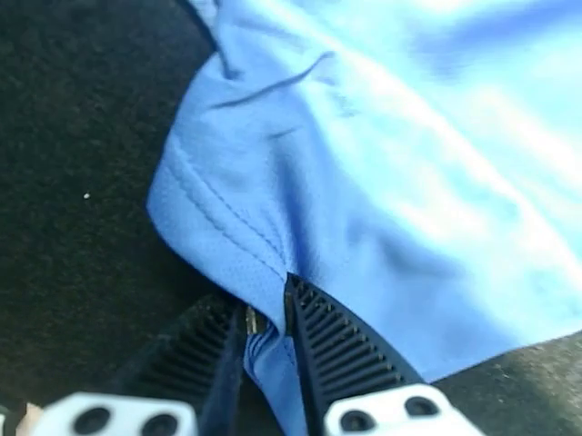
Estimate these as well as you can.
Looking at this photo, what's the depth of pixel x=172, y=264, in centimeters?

13.3 cm

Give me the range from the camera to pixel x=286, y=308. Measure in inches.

4.6 in

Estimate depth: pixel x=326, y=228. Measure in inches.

5.0 in

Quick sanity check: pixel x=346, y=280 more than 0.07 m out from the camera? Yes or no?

yes

